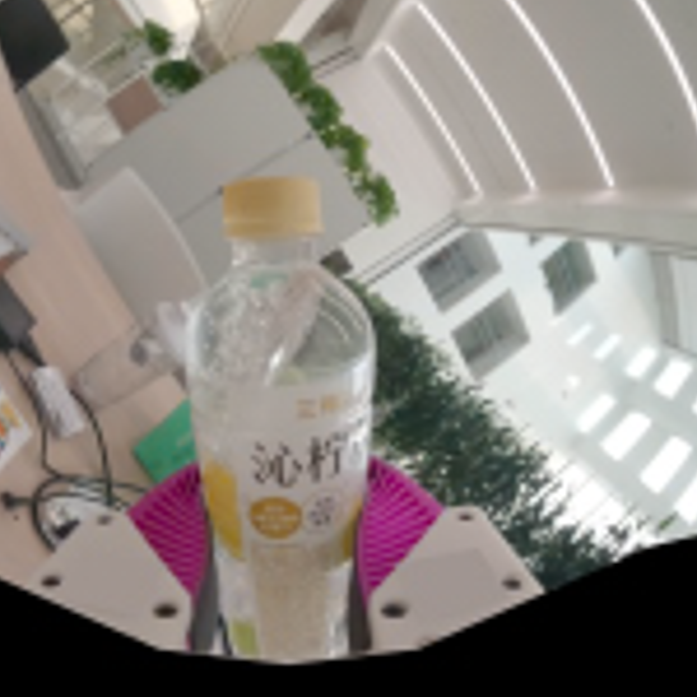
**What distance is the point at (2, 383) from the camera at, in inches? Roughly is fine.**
Depth: 13 in.

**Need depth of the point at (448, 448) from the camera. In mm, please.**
Its depth is about 3200 mm.

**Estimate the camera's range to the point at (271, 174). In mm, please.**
Roughly 2642 mm.

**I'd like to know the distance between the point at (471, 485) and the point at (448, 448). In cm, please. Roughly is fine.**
Somewhere around 45 cm.

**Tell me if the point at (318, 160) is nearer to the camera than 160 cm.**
No

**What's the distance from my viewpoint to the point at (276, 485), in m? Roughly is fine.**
That's 0.10 m.

